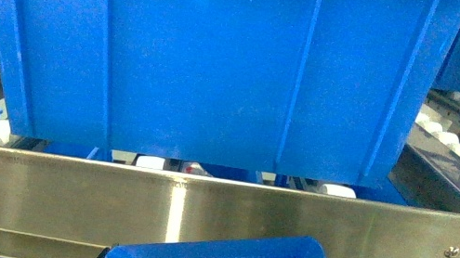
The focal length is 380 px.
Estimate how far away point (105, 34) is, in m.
0.266
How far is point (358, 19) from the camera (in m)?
0.246
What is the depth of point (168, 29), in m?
0.263
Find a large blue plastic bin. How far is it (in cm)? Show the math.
Pixel: (281, 60)
Endpoints: (1, 66), (440, 66)
Apparent size = 440 - 1 = 439 px
Real size ≈ 32.3 cm
Distance = focal length × real size / apparent size = 380 × 32.3 / 439 = 28.0 cm
